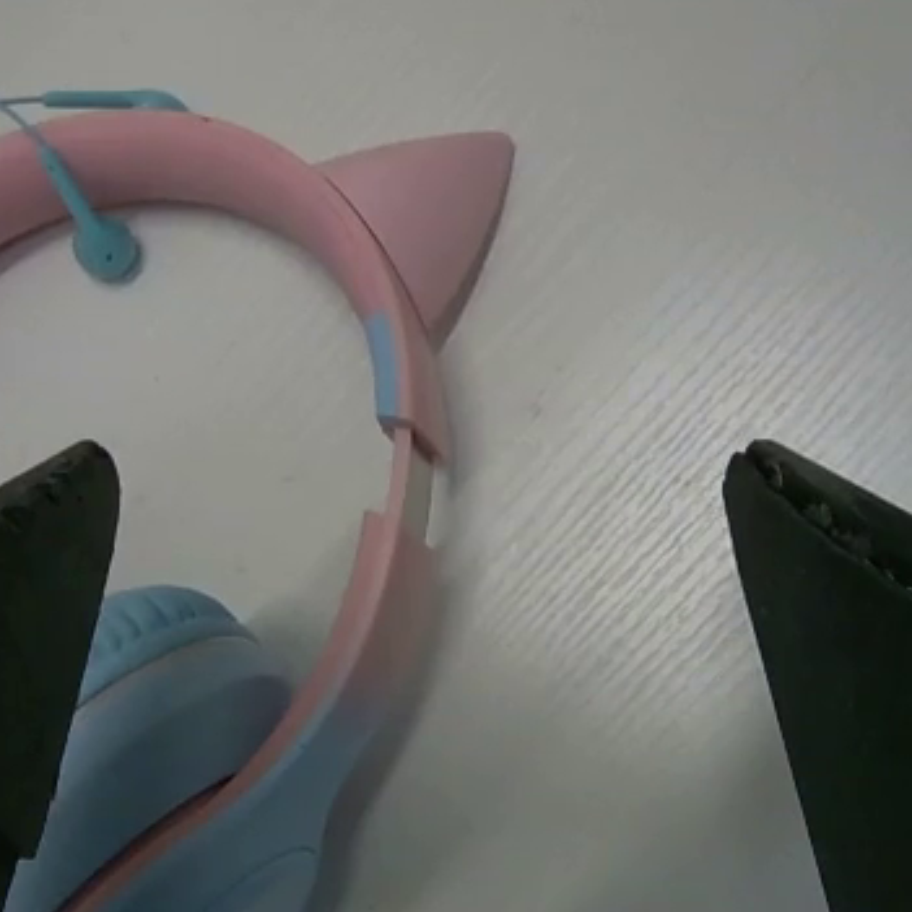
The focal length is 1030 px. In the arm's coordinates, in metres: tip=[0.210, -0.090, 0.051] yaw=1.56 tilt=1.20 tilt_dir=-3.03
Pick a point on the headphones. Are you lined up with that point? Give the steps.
Headphones: pixel (198, 785)
Spot straight below the gripper: (519, 521)
Gap right in the picture ≈ -0.046 m
Gap up in the picture ≈ -0.045 m
Picture right, in the arm's axes = (cos(yaw), sin(yaw)) = (cos(1.56), sin(1.56)) = (0.011, 1.000)
Picture up, in the arm's axes = (-sin(yaw), cos(yaw)) = (-1.000, 0.011)
Move = gap right * picture right + gap up * picture up = -0.046 * (0.011, 1.000) + (-0.045) * (-1.000, 0.011) = (0.044, -0.046) m
Target = tip + move = (0.210, -0.090) + (0.044, -0.046) = (0.254, -0.136) m
Length of the move = sqrt(0.044^2 + (-0.046)^2) = 0.064 m
Lined up (within 0.02 m)? 0.064 >= 0.02, so no
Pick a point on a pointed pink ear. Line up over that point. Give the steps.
Pointed pink ear: pixel (430, 193)
Spot straight below the gripper: (519, 521)
Gap right in the picture ≈ -0.017 m
Gap up in the picture ≈ 0.074 m
Picture right, in the arm's axes = (cos(yaw), sin(yaw)) = (cos(1.56), sin(1.56)) = (0.011, 1.000)
Picture up, in the arm's axes = (-sin(yaw), cos(yaw)) = (-1.000, 0.011)
Move = gap right * picture right + gap up * picture up = -0.017 * (0.011, 1.000) + 0.074 * (-1.000, 0.011) = (-0.074, -0.016) m
Target = tip + move = (0.210, -0.090) + (-0.074, -0.016) = (0.136, -0.106) m
Length of the move = sqrt((-0.074)^2 + (-0.016)^2) = 0.076 m
Lined up before moving (within 0.02 m)? 0.076 >= 0.02, so no
